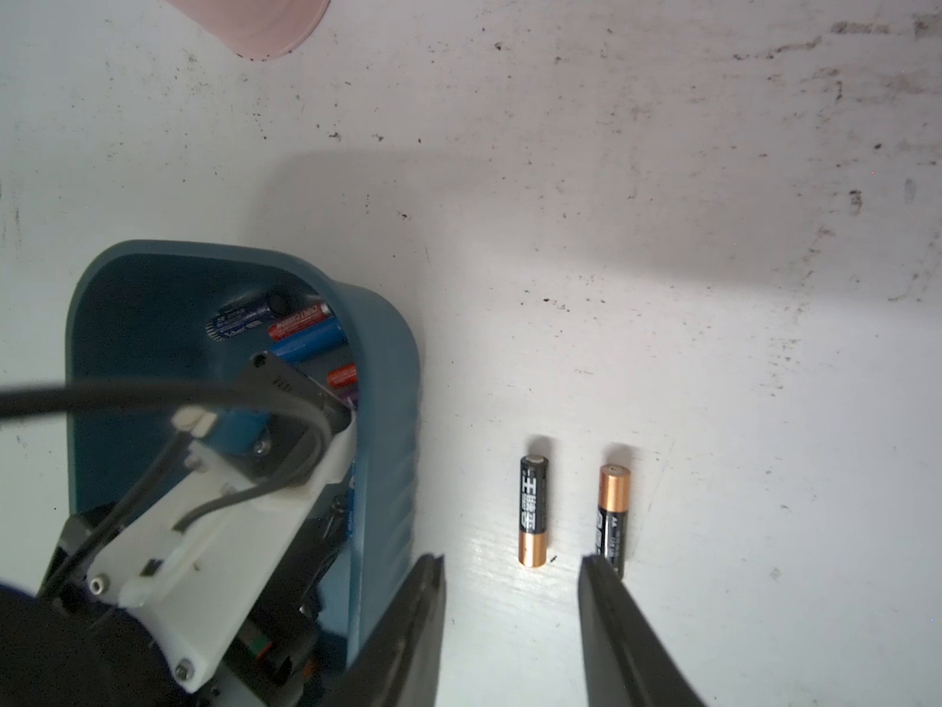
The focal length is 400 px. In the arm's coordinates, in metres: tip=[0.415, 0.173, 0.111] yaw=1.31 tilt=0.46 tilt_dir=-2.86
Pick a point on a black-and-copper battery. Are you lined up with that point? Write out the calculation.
Black-and-copper battery: pixel (534, 465)
Where the gripper would land: (556, 447)
Error right in the image ≈ -0.009 m
Error up in the image ≈ -0.005 m
Image right, in the arm's axes = (cos(yaw), sin(yaw)) = (cos(1.31), sin(1.31)) = (0.258, 0.966)
Image up, in the arm's axes = (-sin(yaw), cos(yaw)) = (-0.966, 0.258)
Move = error right * image right + error up * image up = -0.009 * (0.258, 0.966) + (-0.005) * (-0.966, 0.258) = (0.003, -0.010) m
Goal = tip + move = (0.415, 0.173) + (0.003, -0.010) = (0.418, 0.163) m
Distance to move = sqrt(0.003^2 + (-0.010)^2) = 0.010 m
Lined up (within 0.02 m)? 0.010 < 0.02, so yes
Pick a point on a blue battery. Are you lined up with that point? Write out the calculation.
Blue battery: pixel (322, 337)
Where the gripper would land: (556, 447)
Error right in the image ≈ -0.123 m
Error up in the image ≈ 0.048 m
Image right, in the arm's axes = (cos(yaw), sin(yaw)) = (cos(1.31), sin(1.31)) = (0.258, 0.966)
Image up, in the arm's axes = (-sin(yaw), cos(yaw)) = (-0.966, 0.258)
Move = error right * image right + error up * image up = -0.123 * (0.258, 0.966) + 0.048 * (-0.966, 0.258) = (-0.078, -0.106) m
Goal = tip + move = (0.415, 0.173) + (-0.078, -0.106) = (0.337, 0.067) m
Distance to move = sqrt((-0.078)^2 + (-0.106)^2) = 0.132 m
Lined up (within 0.02 m)? 0.132 >= 0.02, so no
